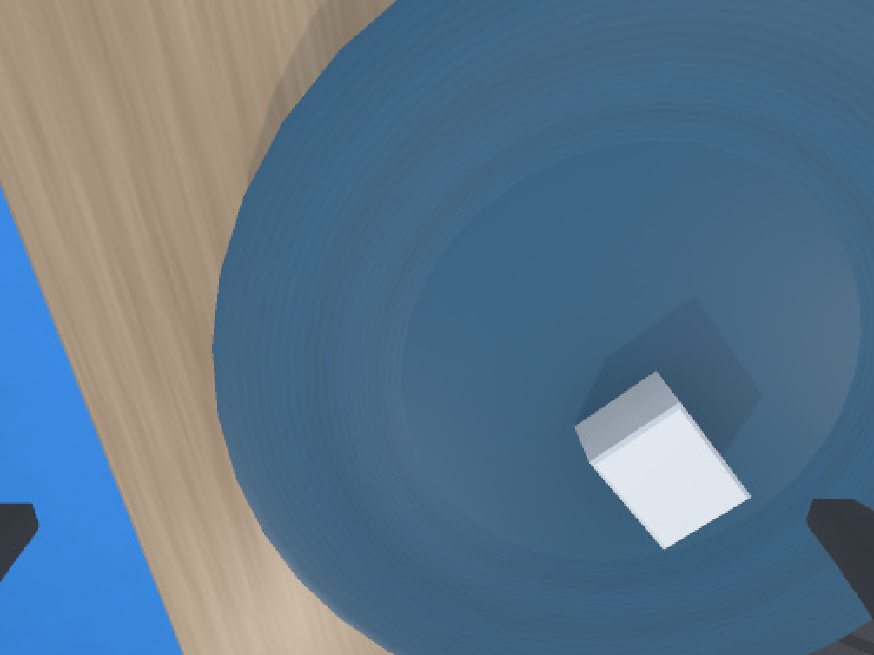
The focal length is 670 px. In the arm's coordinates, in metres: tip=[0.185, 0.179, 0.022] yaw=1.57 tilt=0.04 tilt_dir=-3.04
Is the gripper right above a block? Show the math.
Block: pixel (659, 461)
Going straight down, the gripper lands at: (427, 295)
Gap right in the picture ≈ 0.059 m
Gap up in the picture ≈ -0.037 m
Picture right, in the arm's axes = (cos(yaw), sin(yaw)) = (cos(1.57), sin(1.57)) = (0.001, 1.000)
Picture up, in the arm's axes = (-sin(yaw), cos(yaw)) = (-1.000, 0.001)
Move = gap right * picture right + gap up * picture up = 0.059 * (0.001, 1.000) + (-0.037) * (-1.000, 0.001) = (0.037, 0.059) m
New position = tip + move = (0.185, 0.179) + (0.037, 0.059) = (0.222, 0.238) m
Length of the move = sqrt(0.037^2 + 0.059^2) = 0.070 m
Lined up (within 0.02 m)? 0.070 >= 0.02, so no
